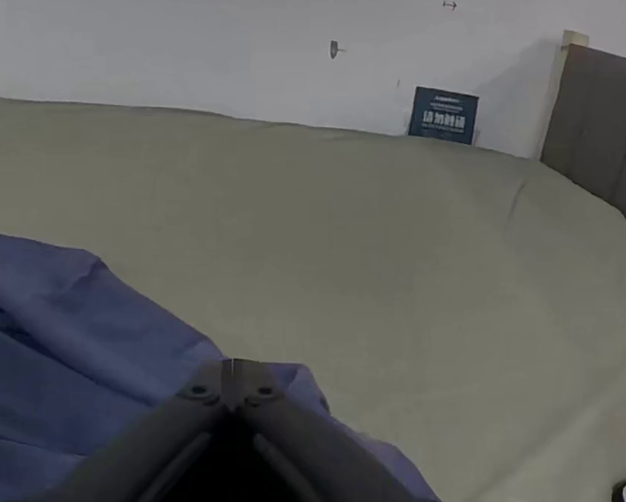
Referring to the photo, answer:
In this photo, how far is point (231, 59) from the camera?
3.074 feet

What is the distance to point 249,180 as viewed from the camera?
2.134 feet

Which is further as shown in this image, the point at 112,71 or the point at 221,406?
the point at 112,71

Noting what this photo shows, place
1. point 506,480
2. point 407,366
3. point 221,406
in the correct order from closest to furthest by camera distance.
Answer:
point 221,406 → point 506,480 → point 407,366

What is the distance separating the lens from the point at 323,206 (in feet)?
1.991

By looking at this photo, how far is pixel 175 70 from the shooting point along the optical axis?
3.085ft

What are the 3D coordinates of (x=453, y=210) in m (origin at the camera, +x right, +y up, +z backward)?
(0.222, 0.058, -0.655)

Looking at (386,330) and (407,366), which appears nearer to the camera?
(407,366)

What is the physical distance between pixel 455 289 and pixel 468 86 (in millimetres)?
732

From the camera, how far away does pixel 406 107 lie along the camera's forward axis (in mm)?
1028

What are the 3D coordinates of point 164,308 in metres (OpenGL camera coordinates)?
(-0.132, -0.055, -0.370)

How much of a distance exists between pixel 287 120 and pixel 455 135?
443 millimetres

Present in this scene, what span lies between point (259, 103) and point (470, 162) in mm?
520

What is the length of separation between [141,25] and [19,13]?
1.217ft

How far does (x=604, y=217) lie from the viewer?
669 mm

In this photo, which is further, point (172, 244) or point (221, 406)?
point (172, 244)

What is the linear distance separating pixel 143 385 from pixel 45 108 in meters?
0.838

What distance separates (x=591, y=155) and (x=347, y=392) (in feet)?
2.579

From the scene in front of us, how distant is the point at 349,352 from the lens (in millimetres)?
381

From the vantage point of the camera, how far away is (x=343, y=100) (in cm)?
100.9

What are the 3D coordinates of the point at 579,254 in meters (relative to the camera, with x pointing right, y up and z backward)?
(0.396, -0.020, -0.566)

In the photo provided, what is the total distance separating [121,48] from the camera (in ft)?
2.948

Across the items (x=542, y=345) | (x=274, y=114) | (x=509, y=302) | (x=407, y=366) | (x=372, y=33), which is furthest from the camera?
(x=274, y=114)
